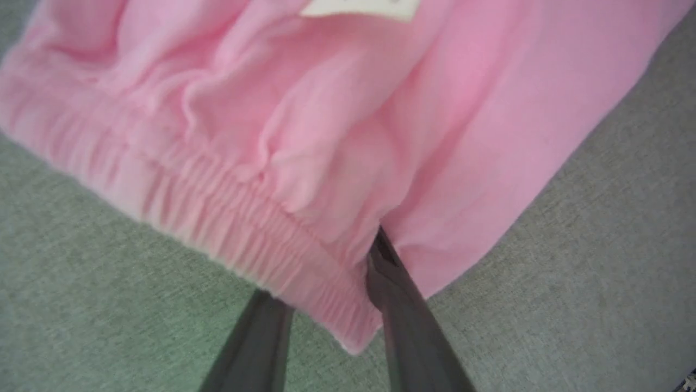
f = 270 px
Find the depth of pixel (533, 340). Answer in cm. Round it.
12 cm
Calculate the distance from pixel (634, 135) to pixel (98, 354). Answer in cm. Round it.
26 cm
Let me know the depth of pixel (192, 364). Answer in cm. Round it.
10 cm
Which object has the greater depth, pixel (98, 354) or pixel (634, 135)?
pixel (634, 135)
